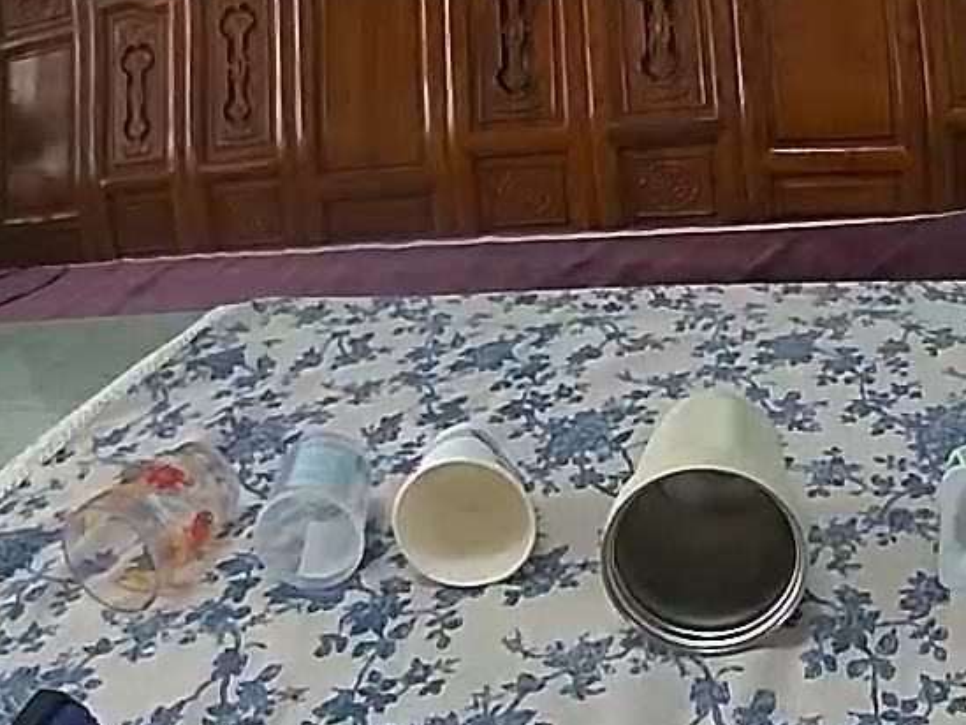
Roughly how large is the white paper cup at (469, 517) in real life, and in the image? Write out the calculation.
Physical span ~ 7.6 cm
Opposite edges: (416, 464), (518, 566)
Apparent span = sqrt((518 - 416)**2 + (566 - 464)**2) = 144 px
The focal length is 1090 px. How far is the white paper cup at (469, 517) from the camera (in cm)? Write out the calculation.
Distance from the camera = focal length * physical span / apparent span = 1090 * 7.6 / 144 = 57.5 cm
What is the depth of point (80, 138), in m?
1.862
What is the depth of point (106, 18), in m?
1.797
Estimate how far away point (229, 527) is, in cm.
64.8
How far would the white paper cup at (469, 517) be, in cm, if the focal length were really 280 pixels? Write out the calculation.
Distance from the camera = focal length * physical span / apparent span = 280 * 7.6 / 144 = 14.8 cm
